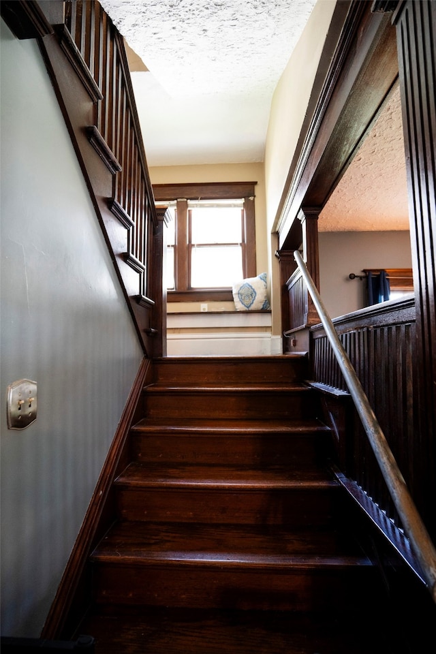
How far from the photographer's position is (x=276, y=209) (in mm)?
3383

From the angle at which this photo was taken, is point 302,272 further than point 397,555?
Yes

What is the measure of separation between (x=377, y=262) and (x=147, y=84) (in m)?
3.40

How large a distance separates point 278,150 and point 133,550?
3.30 m

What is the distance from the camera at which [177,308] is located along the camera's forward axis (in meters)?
4.32

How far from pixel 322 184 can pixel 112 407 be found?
1813 millimetres

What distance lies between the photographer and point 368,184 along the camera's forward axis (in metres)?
3.17

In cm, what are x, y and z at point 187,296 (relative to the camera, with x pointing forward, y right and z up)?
(434, -39, 39)

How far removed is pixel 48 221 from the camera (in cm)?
103

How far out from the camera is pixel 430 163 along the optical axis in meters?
0.85

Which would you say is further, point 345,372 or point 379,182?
point 379,182

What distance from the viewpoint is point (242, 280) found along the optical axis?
13.7 ft

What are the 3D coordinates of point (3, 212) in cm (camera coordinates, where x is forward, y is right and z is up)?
(82, -52, 28)

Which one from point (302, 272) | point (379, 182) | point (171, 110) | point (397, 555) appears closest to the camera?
point (397, 555)

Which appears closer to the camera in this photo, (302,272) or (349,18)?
(349,18)

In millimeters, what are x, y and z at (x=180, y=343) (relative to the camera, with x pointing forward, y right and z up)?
(4062, -450, -199)

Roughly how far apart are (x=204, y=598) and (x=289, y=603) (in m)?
0.30

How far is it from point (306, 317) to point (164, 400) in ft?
3.71

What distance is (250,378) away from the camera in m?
2.29

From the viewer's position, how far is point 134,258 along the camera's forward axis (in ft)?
5.88

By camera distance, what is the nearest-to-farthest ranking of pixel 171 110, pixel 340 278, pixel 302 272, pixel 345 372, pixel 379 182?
pixel 345 372, pixel 302 272, pixel 379 182, pixel 171 110, pixel 340 278

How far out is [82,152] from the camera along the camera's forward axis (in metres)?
1.24

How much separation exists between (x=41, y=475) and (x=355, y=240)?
14.9ft
